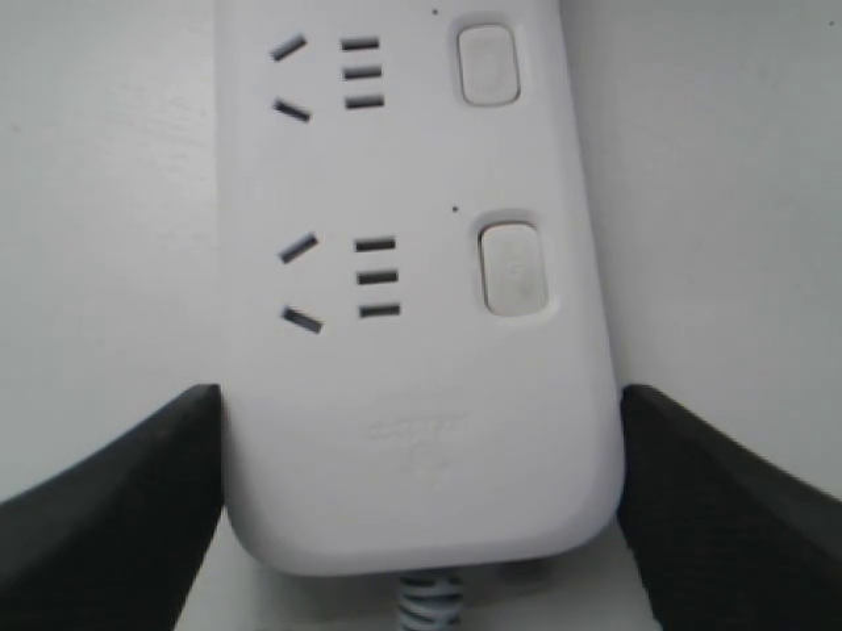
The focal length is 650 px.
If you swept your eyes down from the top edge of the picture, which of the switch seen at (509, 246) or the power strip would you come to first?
the switch

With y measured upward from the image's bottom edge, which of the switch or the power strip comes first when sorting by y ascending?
the power strip

